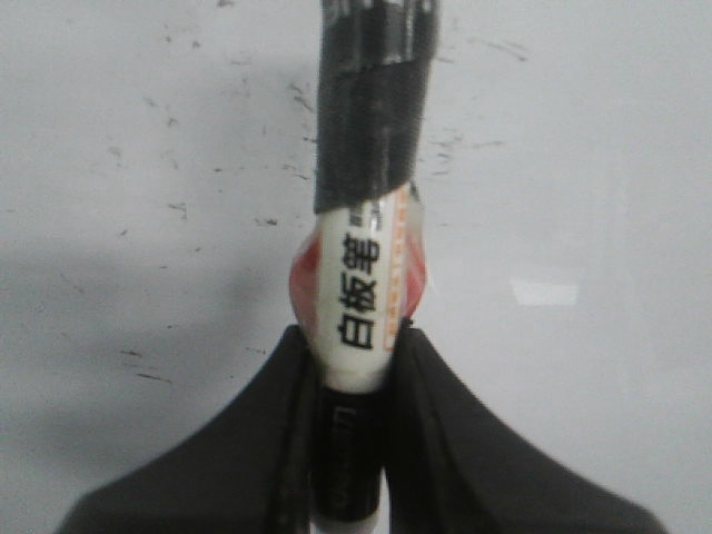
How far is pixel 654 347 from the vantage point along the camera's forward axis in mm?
205

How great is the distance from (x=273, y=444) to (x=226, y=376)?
0.149 m

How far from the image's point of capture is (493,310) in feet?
0.644

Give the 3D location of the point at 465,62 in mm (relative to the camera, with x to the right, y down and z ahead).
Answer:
(30, -50, 151)

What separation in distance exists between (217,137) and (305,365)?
86mm

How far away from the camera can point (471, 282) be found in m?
0.190

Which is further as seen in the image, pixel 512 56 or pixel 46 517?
pixel 46 517

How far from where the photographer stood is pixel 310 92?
15.4cm

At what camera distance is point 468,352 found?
20.7 centimetres

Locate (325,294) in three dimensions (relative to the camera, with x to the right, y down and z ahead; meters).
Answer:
(-0.006, 0.009, 0.098)

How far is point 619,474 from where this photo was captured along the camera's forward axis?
0.809 feet

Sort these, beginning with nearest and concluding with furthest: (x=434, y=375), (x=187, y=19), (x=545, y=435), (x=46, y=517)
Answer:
(x=434, y=375)
(x=187, y=19)
(x=545, y=435)
(x=46, y=517)

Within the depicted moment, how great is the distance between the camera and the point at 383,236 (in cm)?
9.3

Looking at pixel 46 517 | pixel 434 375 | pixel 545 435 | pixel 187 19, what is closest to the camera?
pixel 434 375

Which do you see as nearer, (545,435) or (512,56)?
(512,56)

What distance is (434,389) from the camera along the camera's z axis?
92mm

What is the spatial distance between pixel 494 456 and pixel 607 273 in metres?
0.134

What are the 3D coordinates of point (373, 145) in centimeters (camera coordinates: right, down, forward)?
(0.3, -1.6, 8.8)

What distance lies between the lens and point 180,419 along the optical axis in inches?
8.95

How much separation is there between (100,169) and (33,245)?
1.53 inches

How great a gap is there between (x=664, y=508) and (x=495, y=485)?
0.254m

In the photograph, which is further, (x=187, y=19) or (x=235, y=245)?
(x=235, y=245)

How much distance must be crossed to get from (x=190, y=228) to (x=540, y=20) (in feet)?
0.395
